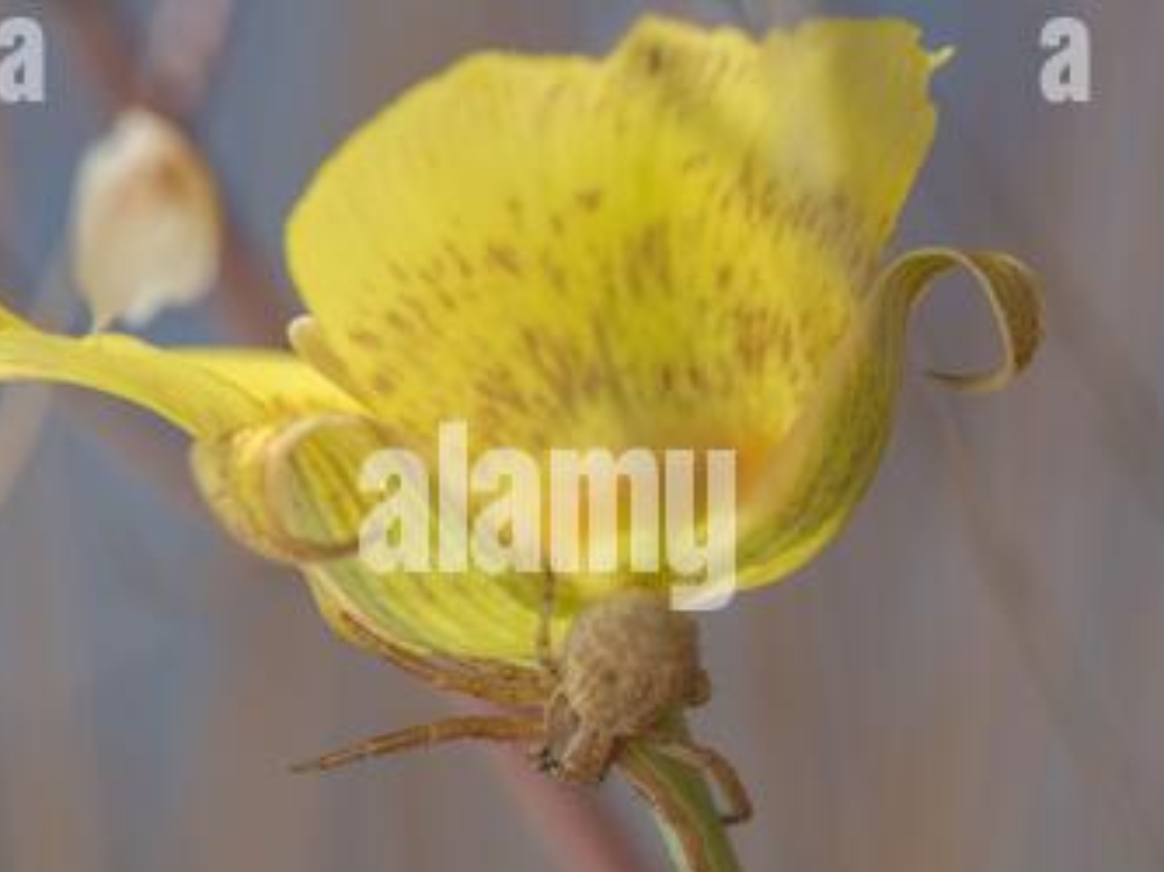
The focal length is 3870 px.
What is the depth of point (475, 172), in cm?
14.4
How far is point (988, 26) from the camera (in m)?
0.217
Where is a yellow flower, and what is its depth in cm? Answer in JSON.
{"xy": [569, 301], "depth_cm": 14.6}
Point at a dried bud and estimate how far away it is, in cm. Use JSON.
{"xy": [144, 221], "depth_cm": 18.0}
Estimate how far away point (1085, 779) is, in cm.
22.9
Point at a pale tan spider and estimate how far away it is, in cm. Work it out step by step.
Pixel: (583, 709)
Edge pixels: (343, 629), (737, 772)
Size in the image = √((737 − 343)² + (772 − 629)²) = 419 px
Actual size ≈ 1.6 cm
Distance = focal length × actual size / size in the image = 3870 × 1.6 / 419 = 14.8 cm
